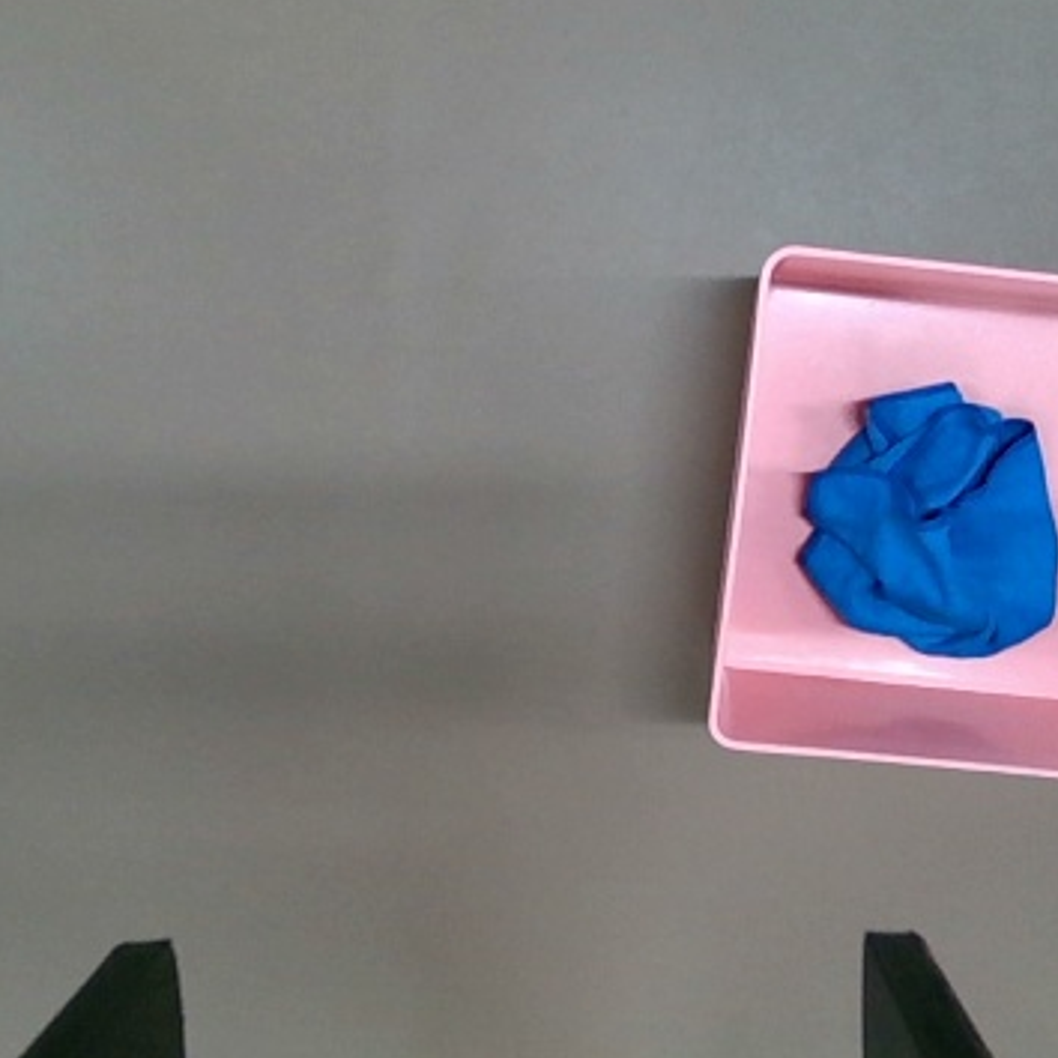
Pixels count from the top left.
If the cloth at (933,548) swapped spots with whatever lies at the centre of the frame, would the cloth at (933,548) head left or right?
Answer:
left
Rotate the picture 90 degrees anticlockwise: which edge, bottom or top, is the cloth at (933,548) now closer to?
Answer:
top
